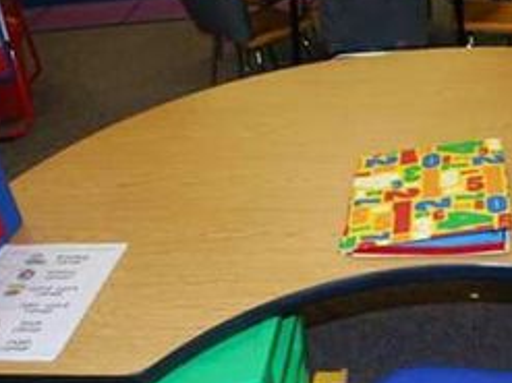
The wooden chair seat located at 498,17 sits 356 cm from the camera.
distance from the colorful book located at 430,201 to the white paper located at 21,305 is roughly 61 cm
